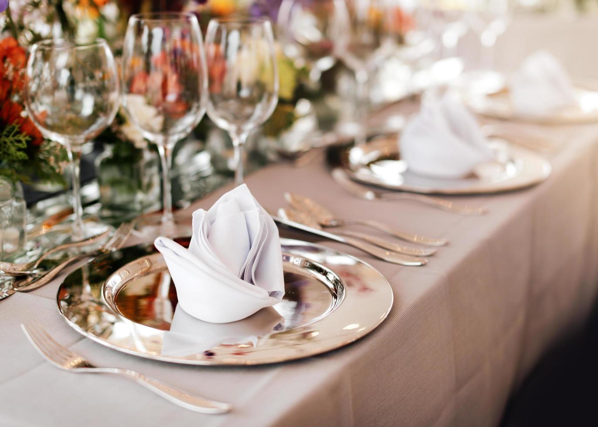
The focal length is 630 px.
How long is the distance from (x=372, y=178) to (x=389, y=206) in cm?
10

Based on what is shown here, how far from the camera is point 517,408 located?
1179 mm

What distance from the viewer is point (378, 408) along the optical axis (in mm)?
643

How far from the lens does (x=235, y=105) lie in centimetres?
96

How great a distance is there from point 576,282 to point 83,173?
1.07 m

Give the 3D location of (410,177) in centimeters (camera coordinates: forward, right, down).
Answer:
(115, 20, -7)

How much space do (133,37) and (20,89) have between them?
18cm

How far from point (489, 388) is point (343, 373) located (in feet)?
1.50

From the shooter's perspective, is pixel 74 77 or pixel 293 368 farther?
pixel 74 77

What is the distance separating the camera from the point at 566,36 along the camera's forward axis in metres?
2.97

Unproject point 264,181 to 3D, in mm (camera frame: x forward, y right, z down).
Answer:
(1160, -63, -59)

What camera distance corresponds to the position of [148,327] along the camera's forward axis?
2.00 feet

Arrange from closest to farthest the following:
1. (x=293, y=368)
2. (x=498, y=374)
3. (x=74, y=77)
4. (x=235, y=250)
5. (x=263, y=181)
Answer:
1. (x=293, y=368)
2. (x=235, y=250)
3. (x=74, y=77)
4. (x=498, y=374)
5. (x=263, y=181)

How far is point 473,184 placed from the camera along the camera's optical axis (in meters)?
1.10

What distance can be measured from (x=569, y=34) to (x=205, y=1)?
2402mm

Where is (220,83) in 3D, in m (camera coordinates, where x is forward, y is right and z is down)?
(0.94, -0.12, -0.20)

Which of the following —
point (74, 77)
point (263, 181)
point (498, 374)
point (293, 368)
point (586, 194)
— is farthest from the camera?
point (586, 194)

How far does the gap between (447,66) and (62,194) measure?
1565 millimetres

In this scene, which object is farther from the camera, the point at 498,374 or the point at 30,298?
the point at 498,374

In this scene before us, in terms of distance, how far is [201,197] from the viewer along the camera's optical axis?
3.59ft

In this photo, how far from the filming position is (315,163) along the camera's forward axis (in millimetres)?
1272

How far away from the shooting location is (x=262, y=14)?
1.50 meters

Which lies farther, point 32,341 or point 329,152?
point 329,152
